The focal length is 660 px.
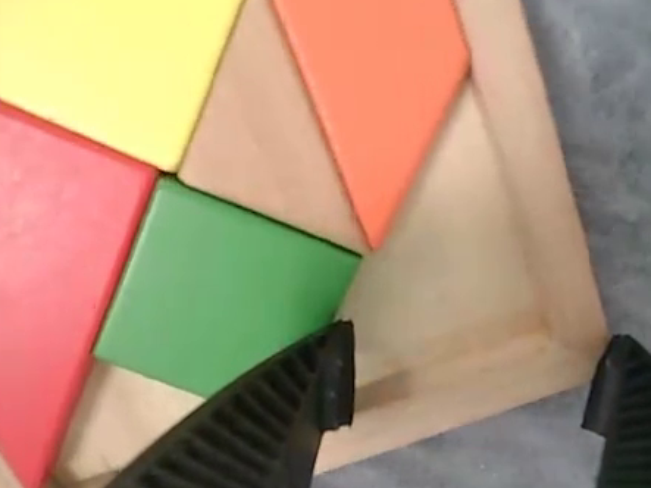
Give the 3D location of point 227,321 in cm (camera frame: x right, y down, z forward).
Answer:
(-1.8, 1.4, 12.3)

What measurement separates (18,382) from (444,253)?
82mm

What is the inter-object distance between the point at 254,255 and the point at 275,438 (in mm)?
35

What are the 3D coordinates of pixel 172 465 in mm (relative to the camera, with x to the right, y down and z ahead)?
(-20, 29, 90)

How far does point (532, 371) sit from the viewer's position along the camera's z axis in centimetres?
12.3

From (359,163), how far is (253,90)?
0.021 m

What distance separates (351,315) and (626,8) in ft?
0.236

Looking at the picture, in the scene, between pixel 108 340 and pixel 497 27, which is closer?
pixel 497 27

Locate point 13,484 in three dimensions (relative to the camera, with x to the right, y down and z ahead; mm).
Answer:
(-60, 47, 136)

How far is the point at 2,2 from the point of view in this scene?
110mm

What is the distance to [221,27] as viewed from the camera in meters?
0.109

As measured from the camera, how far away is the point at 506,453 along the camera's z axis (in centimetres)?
13.3

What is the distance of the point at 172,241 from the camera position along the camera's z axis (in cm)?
11.9

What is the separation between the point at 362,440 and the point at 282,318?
0.030 metres

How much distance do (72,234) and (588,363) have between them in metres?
0.096

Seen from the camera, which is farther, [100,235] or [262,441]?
[100,235]

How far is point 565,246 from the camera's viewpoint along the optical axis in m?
0.115

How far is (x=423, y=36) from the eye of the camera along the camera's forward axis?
0.350ft

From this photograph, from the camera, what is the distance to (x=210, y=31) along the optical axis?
0.358 feet

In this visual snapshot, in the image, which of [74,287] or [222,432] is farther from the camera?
[74,287]

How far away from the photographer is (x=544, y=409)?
5.09 inches
